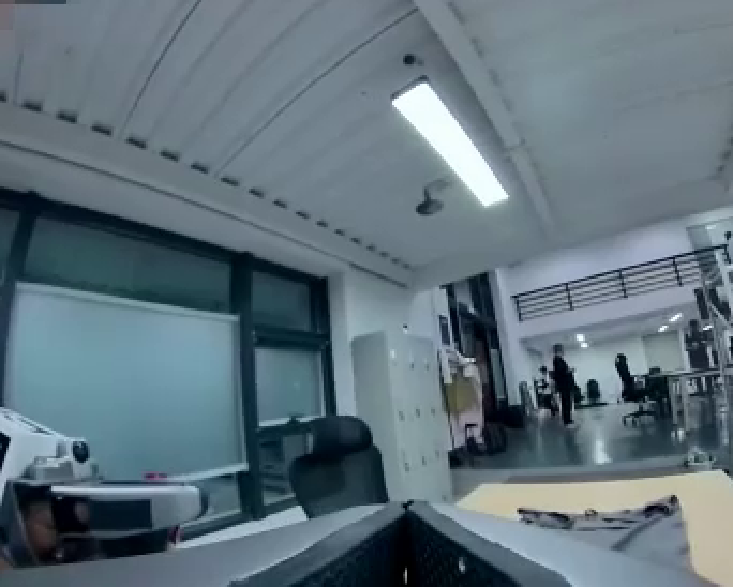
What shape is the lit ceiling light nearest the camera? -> It is a long, narrow rectangle.
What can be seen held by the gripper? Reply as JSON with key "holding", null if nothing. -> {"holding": null}
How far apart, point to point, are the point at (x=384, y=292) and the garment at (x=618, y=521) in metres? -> About 3.33 metres apart.
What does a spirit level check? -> It checks whether a surface is perfectly horizontal or vertical.
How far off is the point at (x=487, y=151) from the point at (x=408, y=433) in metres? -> That's roughly 2.37 metres.
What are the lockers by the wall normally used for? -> Storing personal belongings
